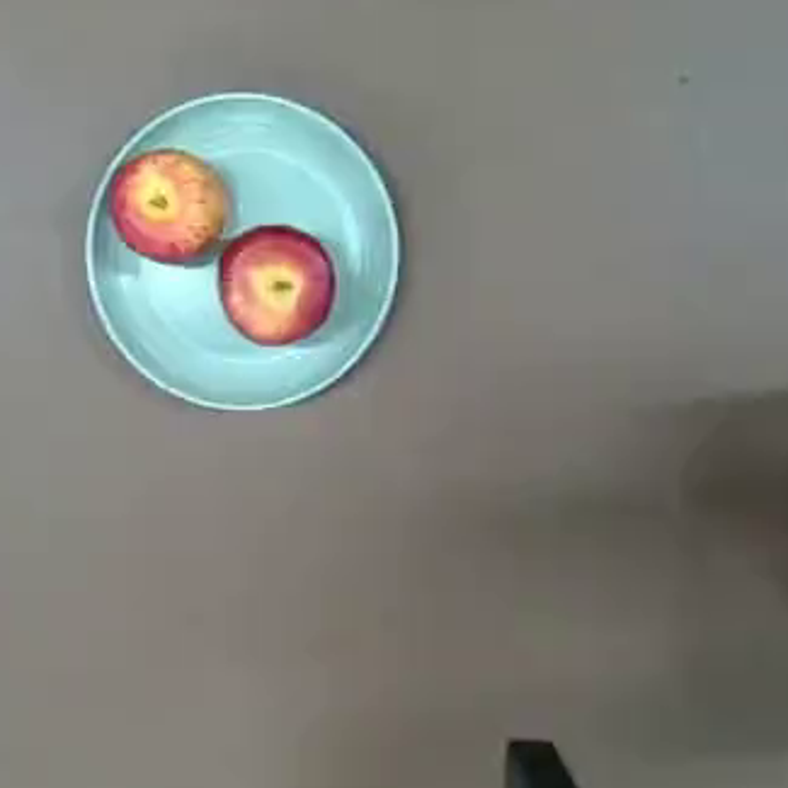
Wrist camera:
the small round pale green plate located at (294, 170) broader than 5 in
Yes

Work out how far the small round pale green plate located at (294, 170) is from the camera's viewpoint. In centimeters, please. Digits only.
60.4

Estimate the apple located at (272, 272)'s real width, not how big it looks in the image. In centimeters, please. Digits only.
6.9

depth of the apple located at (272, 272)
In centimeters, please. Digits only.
56.2

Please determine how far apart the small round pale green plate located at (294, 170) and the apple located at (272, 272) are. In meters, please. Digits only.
0.086

